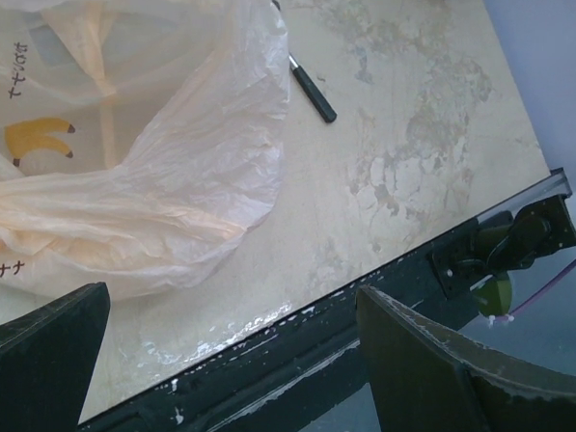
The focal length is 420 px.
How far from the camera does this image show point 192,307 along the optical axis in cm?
41.0

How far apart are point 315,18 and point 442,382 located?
0.57 m

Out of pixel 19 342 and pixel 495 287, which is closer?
pixel 19 342

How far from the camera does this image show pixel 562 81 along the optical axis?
0.74 metres

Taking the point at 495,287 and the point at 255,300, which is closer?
the point at 255,300

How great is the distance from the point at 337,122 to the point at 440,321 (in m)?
0.30

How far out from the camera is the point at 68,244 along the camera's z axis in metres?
0.29

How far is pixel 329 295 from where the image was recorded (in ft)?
1.63

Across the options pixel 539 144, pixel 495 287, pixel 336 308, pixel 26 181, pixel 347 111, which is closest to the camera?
pixel 26 181

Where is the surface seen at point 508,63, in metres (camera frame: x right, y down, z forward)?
(0.400, -0.278, 0.793)

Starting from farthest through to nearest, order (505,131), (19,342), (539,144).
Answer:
(539,144) → (505,131) → (19,342)

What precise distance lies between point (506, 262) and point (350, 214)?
0.22m

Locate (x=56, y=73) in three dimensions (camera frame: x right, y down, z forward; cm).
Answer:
(-19.8, -12.2, 33.8)

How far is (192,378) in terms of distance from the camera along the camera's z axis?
393 millimetres

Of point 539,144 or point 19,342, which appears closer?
point 19,342

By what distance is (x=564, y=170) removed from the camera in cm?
78.7

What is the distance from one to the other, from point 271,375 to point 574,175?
67.0 centimetres

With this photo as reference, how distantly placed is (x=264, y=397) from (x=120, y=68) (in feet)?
1.15

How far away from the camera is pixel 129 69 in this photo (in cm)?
36.2

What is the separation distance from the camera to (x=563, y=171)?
2.580 ft

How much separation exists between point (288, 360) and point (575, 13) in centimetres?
70.8

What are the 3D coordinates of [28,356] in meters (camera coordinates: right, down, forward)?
(-0.059, 0.032, 0.088)

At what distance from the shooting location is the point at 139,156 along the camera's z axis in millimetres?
297
